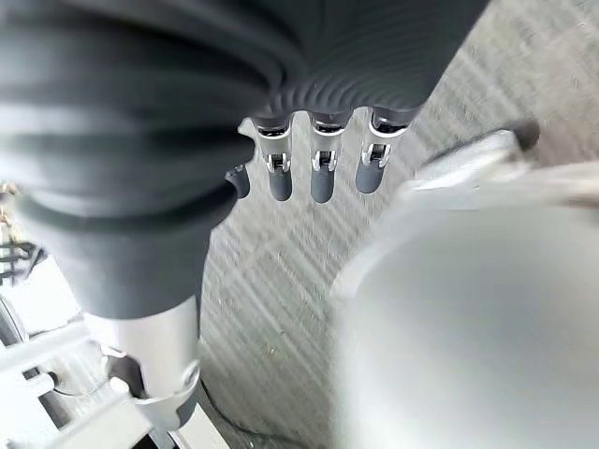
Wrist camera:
The estimated depth of pixel (544, 41) from the camera is 21 inches.
Relative to the camera, pixel (474, 42) sits at a depth of 22 inches.
Pixel (363, 59) sits 3 inches from the camera.
